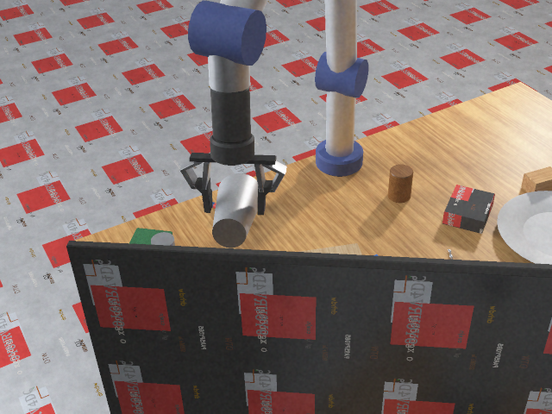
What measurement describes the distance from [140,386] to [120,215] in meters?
1.69

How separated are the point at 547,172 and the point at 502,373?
74.9cm

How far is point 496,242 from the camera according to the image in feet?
4.30

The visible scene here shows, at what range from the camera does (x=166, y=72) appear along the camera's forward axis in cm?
317.9

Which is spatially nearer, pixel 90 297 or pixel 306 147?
pixel 90 297

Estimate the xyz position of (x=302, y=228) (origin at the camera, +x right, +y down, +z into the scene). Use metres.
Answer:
(0.046, 0.037, 1.353)

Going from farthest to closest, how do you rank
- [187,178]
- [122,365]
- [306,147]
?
[306,147]
[187,178]
[122,365]

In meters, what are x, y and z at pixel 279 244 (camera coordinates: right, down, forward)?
(0.005, 0.064, 1.321)

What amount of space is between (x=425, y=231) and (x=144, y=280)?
28.75 inches

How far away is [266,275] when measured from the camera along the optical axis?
0.70 metres

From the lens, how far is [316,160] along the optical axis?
148.8 centimetres

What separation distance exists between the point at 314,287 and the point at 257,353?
4.37 inches

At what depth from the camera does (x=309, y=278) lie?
0.69m

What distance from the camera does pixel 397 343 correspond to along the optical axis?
2.413 ft

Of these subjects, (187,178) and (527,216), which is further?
(527,216)

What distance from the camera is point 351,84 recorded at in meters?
1.34

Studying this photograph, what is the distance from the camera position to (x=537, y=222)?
4.402ft
